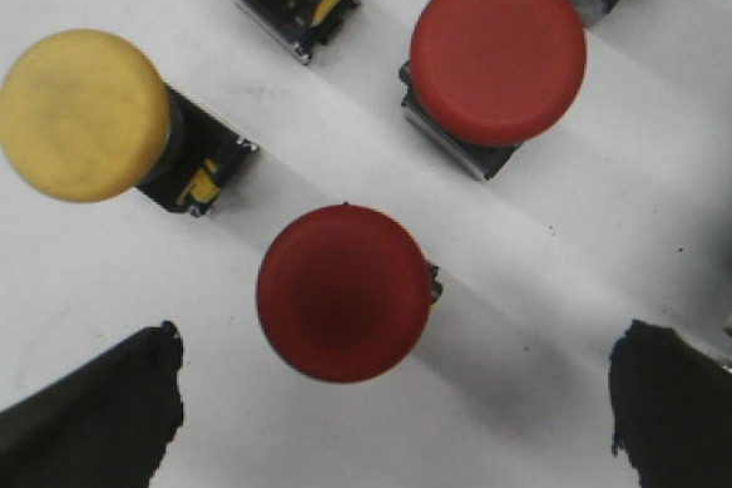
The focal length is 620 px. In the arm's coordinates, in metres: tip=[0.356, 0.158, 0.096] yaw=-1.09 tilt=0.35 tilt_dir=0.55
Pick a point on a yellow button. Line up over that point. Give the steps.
Yellow button: pixel (84, 100)
Spot straight below the gripper: (400, 380)
Gap right in the picture ≈ -0.071 m
Gap up in the picture ≈ 0.058 m
Picture right, in the arm's axes = (cos(yaw), sin(yaw)) = (cos(-1.09), sin(-1.09)) = (0.462, -0.887)
Picture up, in the arm's axes = (-sin(yaw), cos(yaw)) = (0.887, 0.462)
Move = gap right × picture right + gap up × picture up = -0.071 × (0.462, -0.887) + 0.058 × (0.887, 0.462) = (0.019, 0.090) m
Target = tip + move = (0.356, 0.158) + (0.019, 0.090) = (0.375, 0.248) m
Distance to move = √(0.019² + 0.090²) = 0.092 m
Lined up to begin with (within 0.02 m)? 0.092 ≥ 0.02, so no
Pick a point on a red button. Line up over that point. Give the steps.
Red button: pixel (496, 54)
Spot straight below the gripper: (400, 380)
Gap right in the picture ≈ 0.018 m
Gap up in the picture ≈ 0.072 m
Picture right, in the arm's axes = (cos(yaw), sin(yaw)) = (cos(-1.09), sin(-1.09)) = (0.462, -0.887)
Picture up, in the arm's axes = (-sin(yaw), cos(yaw)) = (0.887, 0.462)
Move = gap right × picture right + gap up × picture up = 0.018 × (0.462, -0.887) + 0.072 × (0.887, 0.462) = (0.072, 0.017) m
Target = tip + move = (0.356, 0.158) + (0.072, 0.017) = (0.428, 0.175) m
Distance to move = √(0.072² + 0.017²) = 0.074 m
Lined up to begin with (within 0.02 m)? 0.074 ≥ 0.02, so no
